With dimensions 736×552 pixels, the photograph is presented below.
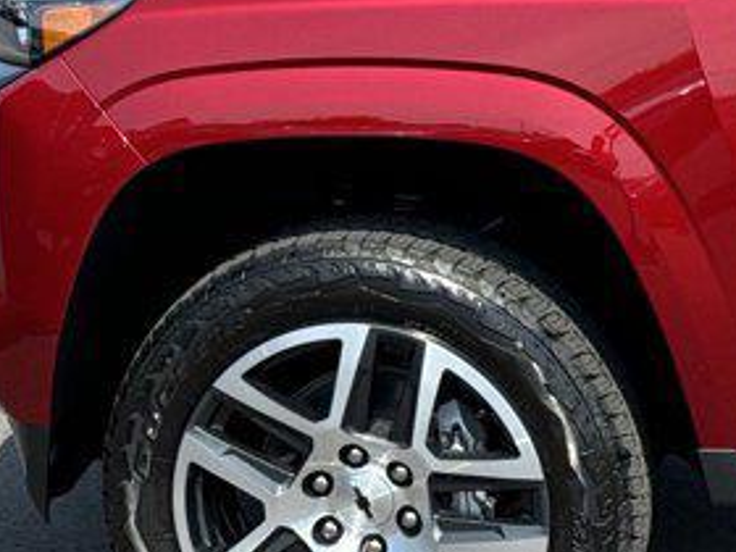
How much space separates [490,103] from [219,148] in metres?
0.48

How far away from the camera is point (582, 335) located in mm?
3851

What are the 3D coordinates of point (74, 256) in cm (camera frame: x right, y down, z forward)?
(-46, -3, 402)

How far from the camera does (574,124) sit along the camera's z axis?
3.72 meters

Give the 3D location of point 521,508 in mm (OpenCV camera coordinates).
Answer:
(235, 356, 3936)

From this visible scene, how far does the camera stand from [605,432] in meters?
3.83

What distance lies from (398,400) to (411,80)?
1.64 ft

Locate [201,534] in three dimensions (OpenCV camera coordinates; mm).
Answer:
(-262, 407, 4021)

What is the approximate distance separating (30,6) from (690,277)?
1.12m

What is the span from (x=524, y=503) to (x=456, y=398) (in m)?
0.19

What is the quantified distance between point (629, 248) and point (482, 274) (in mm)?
237

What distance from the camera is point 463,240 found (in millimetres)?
3941

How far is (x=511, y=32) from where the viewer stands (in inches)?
147

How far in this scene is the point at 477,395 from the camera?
3872 mm

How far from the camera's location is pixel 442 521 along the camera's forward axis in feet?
12.8

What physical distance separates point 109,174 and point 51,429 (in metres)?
0.47

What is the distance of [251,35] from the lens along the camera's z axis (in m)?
3.84

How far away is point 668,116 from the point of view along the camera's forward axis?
12.1 ft
